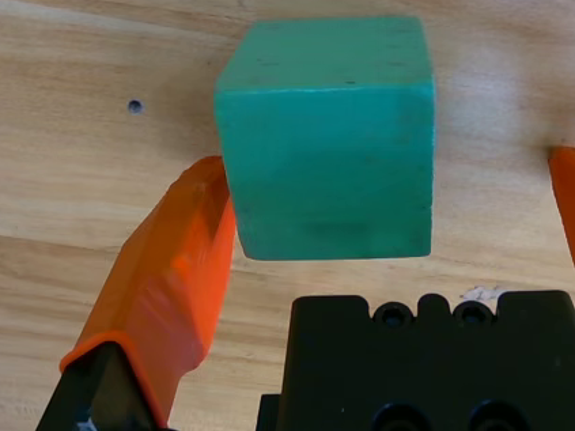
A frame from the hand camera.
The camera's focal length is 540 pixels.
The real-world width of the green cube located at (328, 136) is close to 3.9 centimetres.
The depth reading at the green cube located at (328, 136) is 9.9 centimetres.
